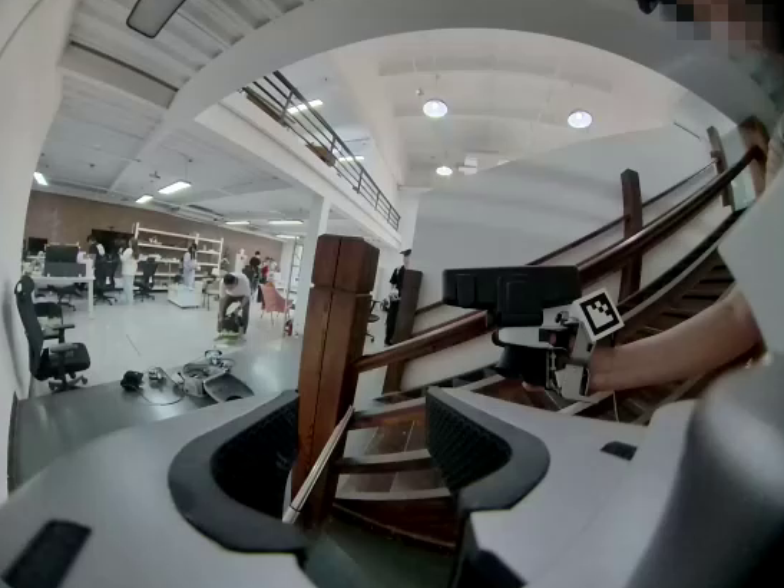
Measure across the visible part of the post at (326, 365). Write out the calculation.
Physical span ≈ 17.4 cm
Edges: (300, 361), (356, 370)
Span in pixels = sqrt((356 - 300)^2 + (370 - 361)^2) = 57 px
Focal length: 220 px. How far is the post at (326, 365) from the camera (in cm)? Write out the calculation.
Depth = focal length * physical span / span in pixels = 220 * 17.4 / 57 = 67.2 cm
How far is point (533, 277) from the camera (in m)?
0.31
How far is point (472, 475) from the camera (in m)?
0.07
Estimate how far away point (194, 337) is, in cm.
286.4
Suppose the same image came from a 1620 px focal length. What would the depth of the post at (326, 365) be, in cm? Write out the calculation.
Depth = focal length * physical span / span in pixels = 1620 * 17.4 / 57 = 494.5 cm
